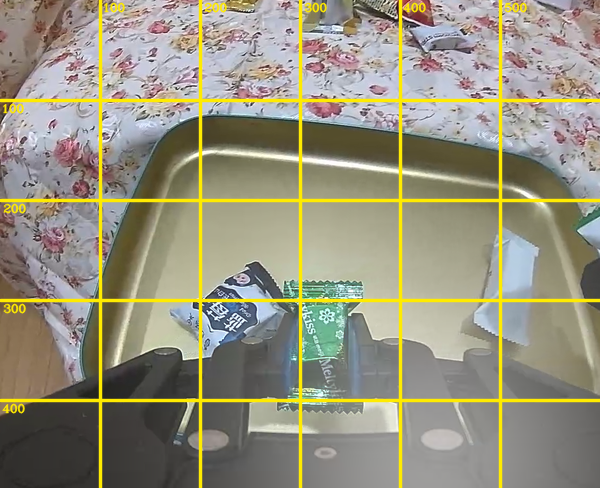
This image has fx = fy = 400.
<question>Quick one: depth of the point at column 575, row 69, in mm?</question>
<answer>That's 331 millimeters.</answer>
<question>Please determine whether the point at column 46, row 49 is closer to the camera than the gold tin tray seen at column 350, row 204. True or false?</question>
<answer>False.</answer>
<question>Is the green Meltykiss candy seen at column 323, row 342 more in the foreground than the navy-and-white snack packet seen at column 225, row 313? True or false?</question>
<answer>True.</answer>
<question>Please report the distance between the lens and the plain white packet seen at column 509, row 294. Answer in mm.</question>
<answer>The plain white packet seen at column 509, row 294 sits about 215 millimeters away.</answer>
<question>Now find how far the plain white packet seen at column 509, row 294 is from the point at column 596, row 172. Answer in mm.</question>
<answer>I'd say 167 millimeters.</answer>
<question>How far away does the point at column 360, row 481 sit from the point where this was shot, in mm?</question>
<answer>It's about 52 millimeters away.</answer>
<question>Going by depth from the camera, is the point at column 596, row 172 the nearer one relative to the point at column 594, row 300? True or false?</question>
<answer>False.</answer>
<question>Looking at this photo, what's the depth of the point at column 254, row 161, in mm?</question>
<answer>287 millimeters, roughly.</answer>
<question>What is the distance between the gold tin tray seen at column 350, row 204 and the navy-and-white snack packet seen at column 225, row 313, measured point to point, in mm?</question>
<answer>Best guess: 121 millimeters.</answer>
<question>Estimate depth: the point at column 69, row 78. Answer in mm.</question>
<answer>It's about 314 millimeters away.</answer>
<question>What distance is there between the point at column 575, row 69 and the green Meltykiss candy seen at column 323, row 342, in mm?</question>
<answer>That's roughly 424 millimeters.</answer>
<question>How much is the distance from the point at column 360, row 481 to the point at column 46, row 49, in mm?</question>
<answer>About 519 millimeters apart.</answer>
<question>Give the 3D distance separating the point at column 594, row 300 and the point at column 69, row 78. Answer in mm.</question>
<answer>My estimate is 430 millimeters.</answer>
